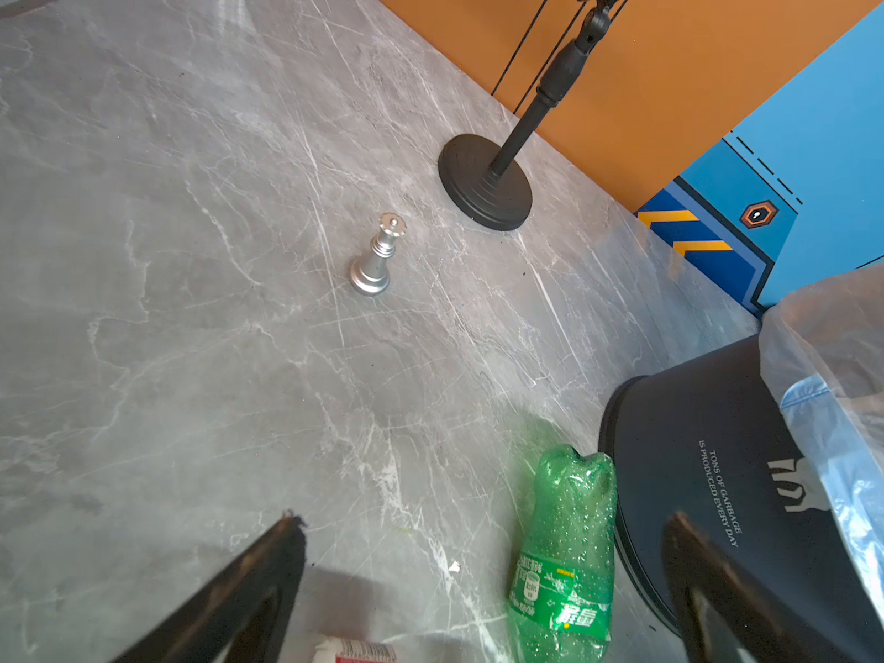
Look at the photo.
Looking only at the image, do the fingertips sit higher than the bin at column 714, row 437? no
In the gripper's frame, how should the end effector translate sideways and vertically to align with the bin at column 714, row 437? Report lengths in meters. 0.165 meters right / 0.097 meters down
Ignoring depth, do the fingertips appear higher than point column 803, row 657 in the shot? yes
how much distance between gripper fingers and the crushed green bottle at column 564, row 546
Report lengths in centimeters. approximately 16.5 centimeters
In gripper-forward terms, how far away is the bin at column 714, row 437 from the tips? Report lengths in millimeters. approximately 139 millimeters
